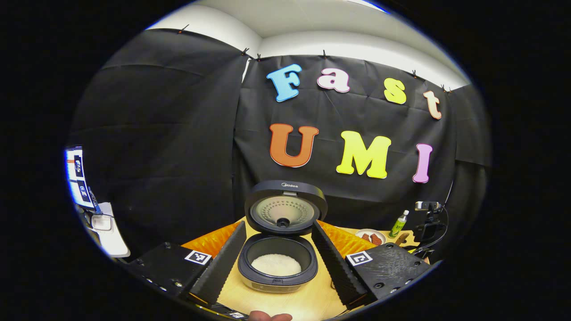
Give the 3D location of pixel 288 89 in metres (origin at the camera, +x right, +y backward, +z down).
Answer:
(0.025, -0.865, -0.562)

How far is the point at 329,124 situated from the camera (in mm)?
817

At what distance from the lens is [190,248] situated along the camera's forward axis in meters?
0.069

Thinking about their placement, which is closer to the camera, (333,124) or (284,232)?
(284,232)

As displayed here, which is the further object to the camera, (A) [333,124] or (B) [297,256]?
(A) [333,124]

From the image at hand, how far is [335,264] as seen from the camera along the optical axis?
0.222 feet

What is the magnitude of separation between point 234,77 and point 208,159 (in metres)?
0.669

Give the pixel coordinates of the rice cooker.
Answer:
(277,272)

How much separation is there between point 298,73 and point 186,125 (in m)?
0.830

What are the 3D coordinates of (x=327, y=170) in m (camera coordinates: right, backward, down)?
(0.257, -0.822, 0.063)

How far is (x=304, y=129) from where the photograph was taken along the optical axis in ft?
2.809

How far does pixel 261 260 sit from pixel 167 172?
2.130ft

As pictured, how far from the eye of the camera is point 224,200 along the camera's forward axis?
0.898m

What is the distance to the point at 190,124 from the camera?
63.1 centimetres

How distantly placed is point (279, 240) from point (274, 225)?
6.8 cm

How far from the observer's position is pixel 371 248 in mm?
65

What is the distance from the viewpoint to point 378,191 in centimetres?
72.3

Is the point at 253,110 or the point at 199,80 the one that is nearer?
the point at 199,80
